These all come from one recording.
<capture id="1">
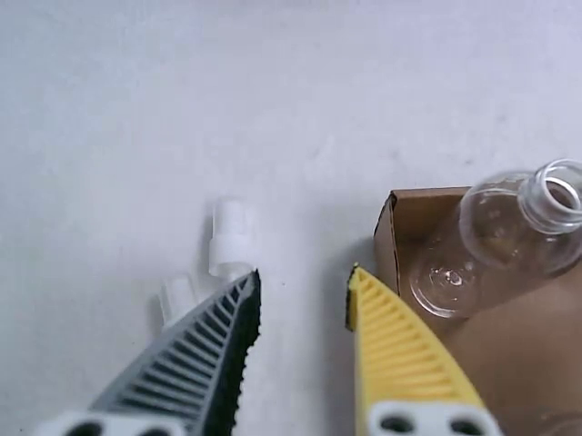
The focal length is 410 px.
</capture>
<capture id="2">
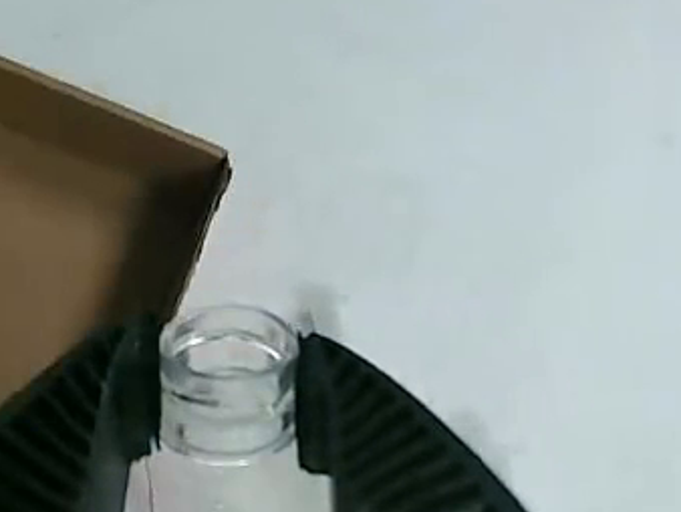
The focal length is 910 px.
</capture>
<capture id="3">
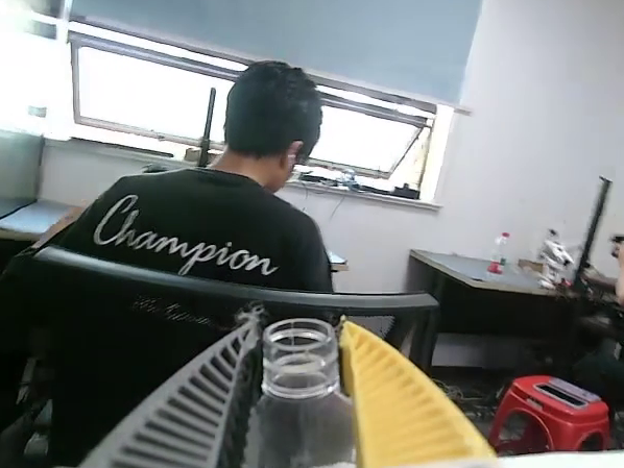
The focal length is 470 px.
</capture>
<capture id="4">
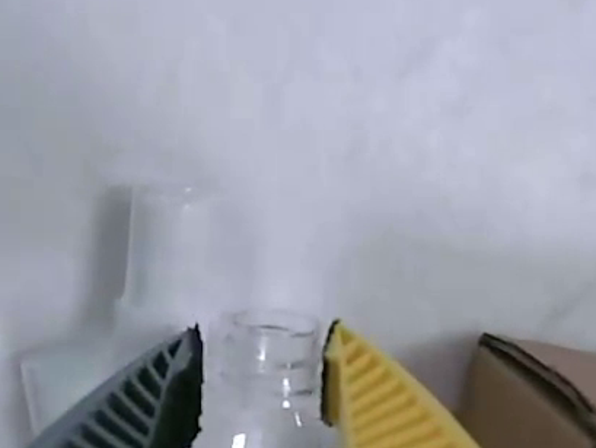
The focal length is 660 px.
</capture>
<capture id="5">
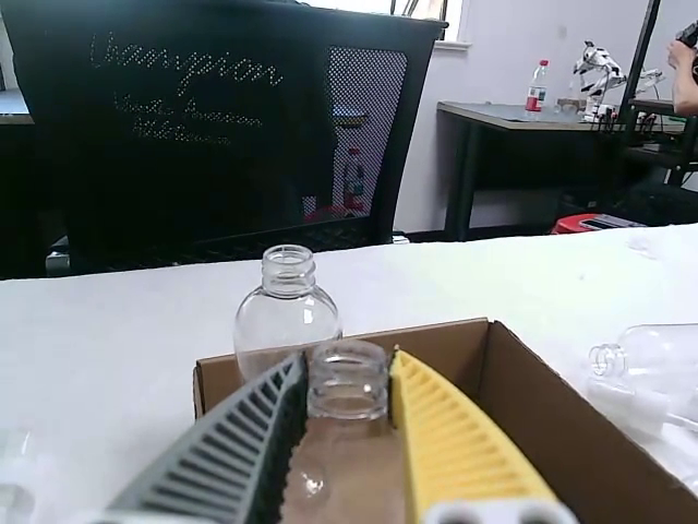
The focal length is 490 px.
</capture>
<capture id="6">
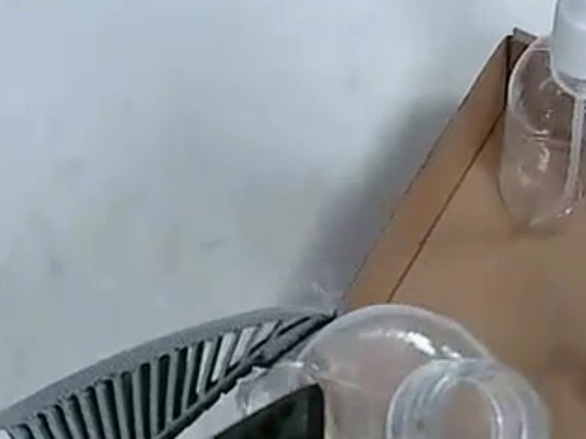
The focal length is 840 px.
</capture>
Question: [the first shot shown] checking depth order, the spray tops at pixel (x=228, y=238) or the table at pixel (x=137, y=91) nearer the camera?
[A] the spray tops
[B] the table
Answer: A

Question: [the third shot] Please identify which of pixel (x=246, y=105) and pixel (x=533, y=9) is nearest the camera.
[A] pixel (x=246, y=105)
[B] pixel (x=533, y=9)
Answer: A

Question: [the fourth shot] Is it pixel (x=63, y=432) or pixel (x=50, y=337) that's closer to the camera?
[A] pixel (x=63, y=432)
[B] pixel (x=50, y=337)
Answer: A

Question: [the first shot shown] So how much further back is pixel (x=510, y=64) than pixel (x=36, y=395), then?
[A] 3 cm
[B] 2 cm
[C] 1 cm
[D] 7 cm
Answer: D

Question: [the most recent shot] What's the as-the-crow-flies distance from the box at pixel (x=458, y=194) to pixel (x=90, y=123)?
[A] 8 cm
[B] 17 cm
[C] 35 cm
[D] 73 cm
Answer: B

